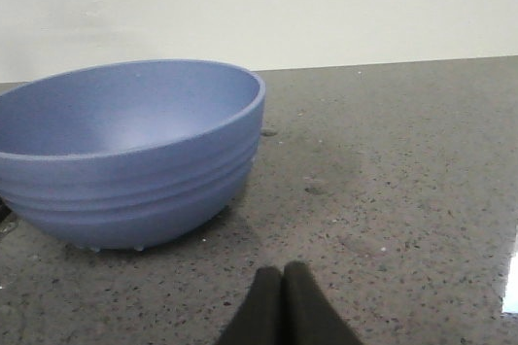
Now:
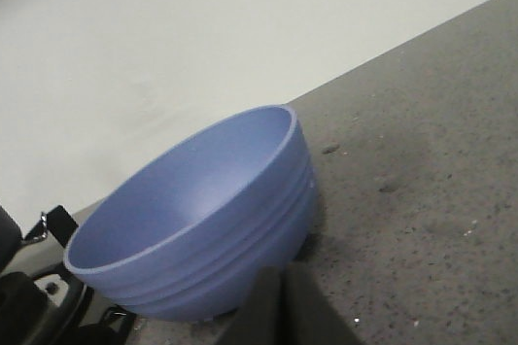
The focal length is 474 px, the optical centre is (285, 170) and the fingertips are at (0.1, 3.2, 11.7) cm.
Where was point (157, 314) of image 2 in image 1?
[46, 225]
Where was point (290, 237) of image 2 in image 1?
[213, 201]
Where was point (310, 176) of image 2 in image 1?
[254, 151]
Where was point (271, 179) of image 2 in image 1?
[225, 137]
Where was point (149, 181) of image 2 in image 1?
[75, 87]
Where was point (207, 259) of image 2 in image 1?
[129, 190]
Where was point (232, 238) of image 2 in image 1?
[162, 179]
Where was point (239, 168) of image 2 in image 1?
[178, 115]
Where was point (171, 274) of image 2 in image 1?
[84, 190]
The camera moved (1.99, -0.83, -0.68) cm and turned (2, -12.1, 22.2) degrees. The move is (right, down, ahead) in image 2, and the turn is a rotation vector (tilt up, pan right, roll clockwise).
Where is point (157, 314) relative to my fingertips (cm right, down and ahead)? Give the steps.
Same point in image 1: (46, 225)
Lens distortion: small
Corrected for the turn = (46, 225) rotated by (-2, 12.1, -22.2) degrees = (195, 299)
Shift in x = 195 - 157 = 38 px
Pixels from centre = 195 - 285 = -90 px
Depth = (focal length * move right - pixels from centre * move ahead) / shift = (474 * 1.99 - (-90) * (-0.68)) / 38 = (943.26 - 61.2) / 38 = 882.06 / 38 = 23.2 cm
Right of the camera = (x - centre x) * depth / focal length = (157 - 285) * 23.2 / 474 = -6.3 cm
Down from the camera = (y - centre y) * depth / focal length = (314 - 170) * 23.2 / 474 = 7.0 cm
From the fingertips = (right, down, depth) - fingertips = (-6.3, 7.0, 23.2) - (0.1, 3.2, 11.7) = (-6.4, 3.8, 11.5) cm
Between the fingers? no
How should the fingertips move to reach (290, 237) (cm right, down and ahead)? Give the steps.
Same point in image 1: (213, 201)
Lens distortion: small
Corrected for the turn = (213, 201) rotated by (-2, 12.1, -22.2) degrees = (331, 223)
Shift in x = 331 - 290 = 41 px
Pixels from centre = 331 - 285 = 46 px
Depth = (focal length * move right - pixels from centre * move ahead) / shift = (474 * 1.99 - 46 * (-0.68)) / 41 = (943.26 - (-31.28)) / 41 = 974.54 / 41 = 23.8 cm
Right of the camera = (x - centre x) * depth / focal length = (290 - 285) * 23.8 / 474 = 0.3 cm
Down from the camera = (y - centre y) * depth / focal length = (237 - 170) * 23.8 / 474 = 3.4 cm
From the fingertips = (right, down, depth) - fingertips = (0.3, 3.4, 23.8) - (0.1, 3.2, 11.7) = (0.2, 0.2, 12.1) cm
Between the fingers? no
